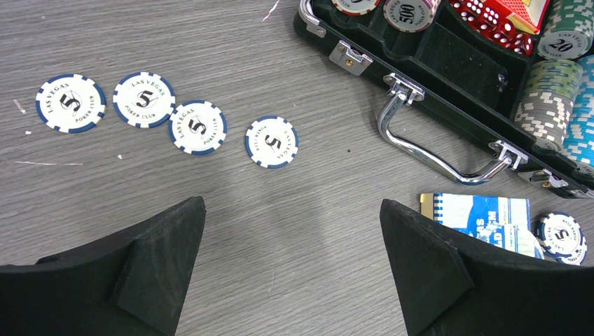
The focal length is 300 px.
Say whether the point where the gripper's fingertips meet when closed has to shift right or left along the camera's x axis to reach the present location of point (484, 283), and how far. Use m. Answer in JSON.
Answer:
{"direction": "right", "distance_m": 0.046}

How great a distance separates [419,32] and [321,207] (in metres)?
0.167

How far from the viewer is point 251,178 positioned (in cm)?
22.2

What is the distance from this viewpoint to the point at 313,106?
240 mm

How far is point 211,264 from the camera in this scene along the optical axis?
0.208m

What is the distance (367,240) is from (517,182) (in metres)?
0.164

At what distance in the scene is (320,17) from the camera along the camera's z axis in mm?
216

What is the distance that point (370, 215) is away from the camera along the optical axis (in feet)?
0.791

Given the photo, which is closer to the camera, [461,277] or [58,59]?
[461,277]

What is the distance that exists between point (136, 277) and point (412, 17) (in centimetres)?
25.5

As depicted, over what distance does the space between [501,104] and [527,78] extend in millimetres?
30

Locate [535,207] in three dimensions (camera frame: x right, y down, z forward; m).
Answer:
(0.225, 0.037, 0.283)

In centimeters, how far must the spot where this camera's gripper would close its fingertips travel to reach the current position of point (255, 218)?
7.7

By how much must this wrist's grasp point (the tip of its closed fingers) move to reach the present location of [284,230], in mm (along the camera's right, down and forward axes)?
(-6, 28, 74)

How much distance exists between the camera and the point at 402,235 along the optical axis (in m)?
0.120

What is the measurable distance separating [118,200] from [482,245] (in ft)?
0.675

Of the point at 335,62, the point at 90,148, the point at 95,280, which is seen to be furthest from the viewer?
the point at 335,62

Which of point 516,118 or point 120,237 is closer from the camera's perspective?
point 120,237

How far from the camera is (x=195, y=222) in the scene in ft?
0.454

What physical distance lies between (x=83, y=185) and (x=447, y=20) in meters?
0.313

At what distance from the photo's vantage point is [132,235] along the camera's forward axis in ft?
0.313

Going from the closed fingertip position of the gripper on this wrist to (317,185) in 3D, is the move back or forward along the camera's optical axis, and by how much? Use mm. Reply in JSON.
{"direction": "forward", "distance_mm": 84}

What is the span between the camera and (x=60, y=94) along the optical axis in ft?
0.644

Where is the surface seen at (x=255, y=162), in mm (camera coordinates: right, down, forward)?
(-31, -5, 223)

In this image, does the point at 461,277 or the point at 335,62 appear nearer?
the point at 461,277

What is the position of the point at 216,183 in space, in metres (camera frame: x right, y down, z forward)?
(-0.057, 0.011, 0.216)

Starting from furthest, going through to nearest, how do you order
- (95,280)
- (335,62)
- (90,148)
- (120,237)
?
(335,62), (90,148), (120,237), (95,280)
